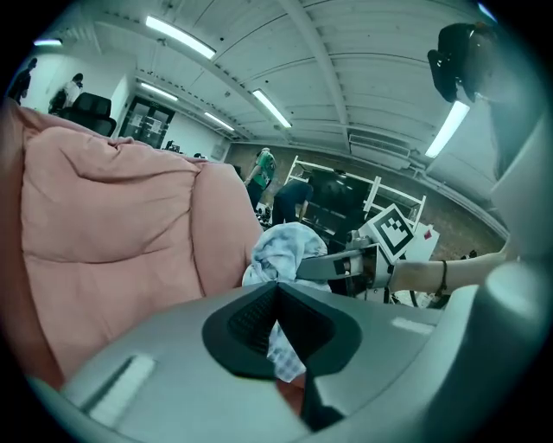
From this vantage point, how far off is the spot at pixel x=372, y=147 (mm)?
Measured from the camera, the spot at pixel x=372, y=147 is 2220 millimeters away.
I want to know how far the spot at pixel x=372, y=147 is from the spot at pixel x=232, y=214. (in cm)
The spot at pixel x=232, y=214 lies at a distance from the spot at pixel x=372, y=147 of about 328.9 centimeters.
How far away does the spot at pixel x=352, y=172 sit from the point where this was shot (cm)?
In camera coordinates, the spot at pixel x=352, y=172 has a depth of 307.6 centimeters.
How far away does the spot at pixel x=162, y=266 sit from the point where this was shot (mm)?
The camera is separated from the spot at pixel x=162, y=266 by 210 millimeters.
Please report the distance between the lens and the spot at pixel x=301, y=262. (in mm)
The distance between the lens and the spot at pixel x=301, y=262 is 165 millimeters.
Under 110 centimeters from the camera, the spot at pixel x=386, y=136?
no
